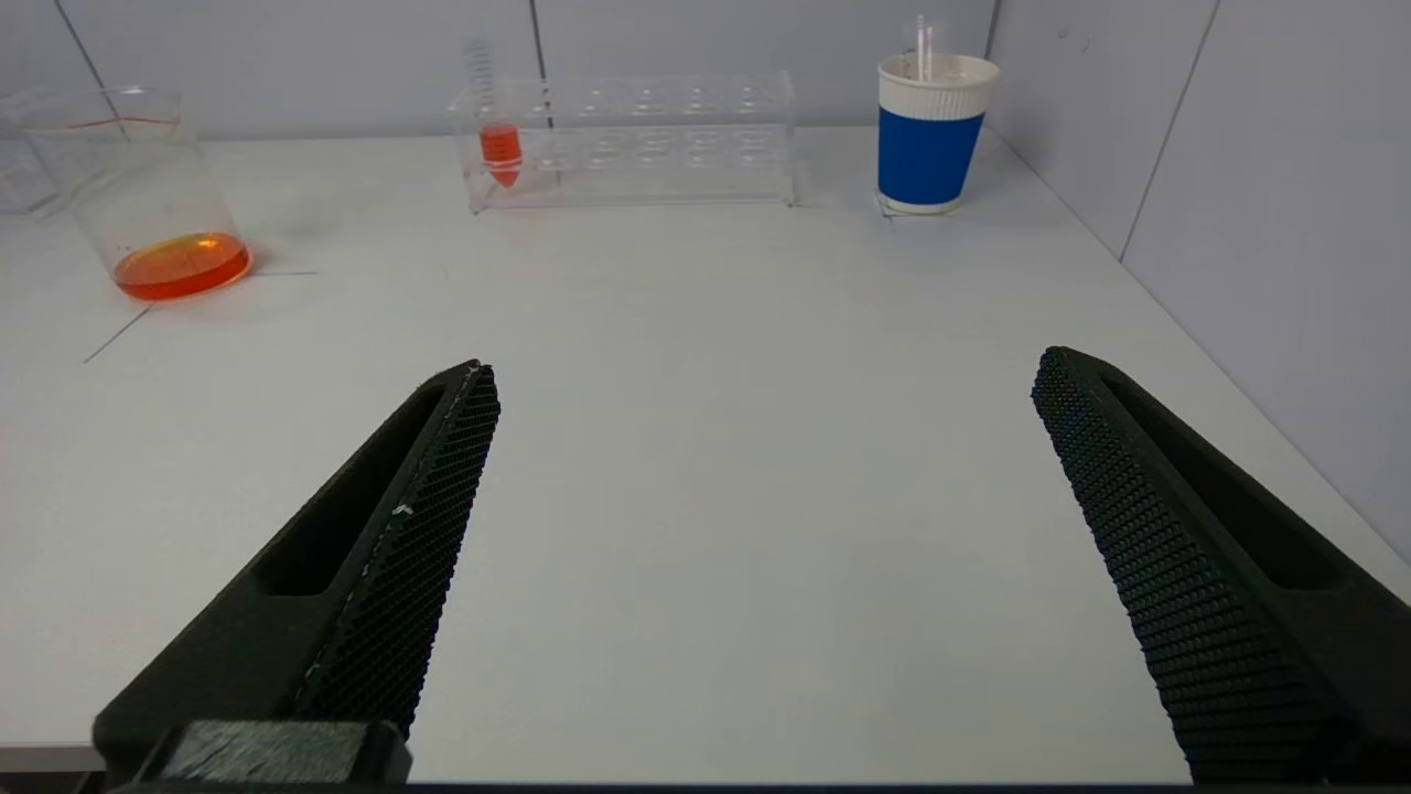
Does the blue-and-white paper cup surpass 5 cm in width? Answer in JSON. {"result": true}
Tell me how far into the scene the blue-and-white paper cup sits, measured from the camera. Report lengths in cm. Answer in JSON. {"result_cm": 45.2}
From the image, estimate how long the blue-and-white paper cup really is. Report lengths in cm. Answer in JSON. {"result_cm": 10.6}
